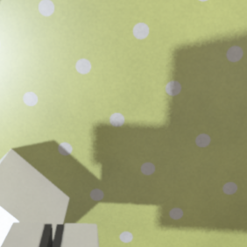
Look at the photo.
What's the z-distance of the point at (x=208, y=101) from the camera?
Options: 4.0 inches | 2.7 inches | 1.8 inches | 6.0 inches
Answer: 4.0 inches
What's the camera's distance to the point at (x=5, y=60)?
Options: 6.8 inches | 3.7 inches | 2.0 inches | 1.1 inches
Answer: 3.7 inches
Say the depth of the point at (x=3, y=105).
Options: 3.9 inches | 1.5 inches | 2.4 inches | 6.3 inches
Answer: 3.9 inches
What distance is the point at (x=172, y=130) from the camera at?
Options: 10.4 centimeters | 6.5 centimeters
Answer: 10.4 centimeters
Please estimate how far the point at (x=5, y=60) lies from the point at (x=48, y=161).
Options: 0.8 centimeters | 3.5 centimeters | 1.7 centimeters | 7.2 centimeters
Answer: 3.5 centimeters
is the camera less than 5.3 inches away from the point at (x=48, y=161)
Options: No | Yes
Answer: Yes
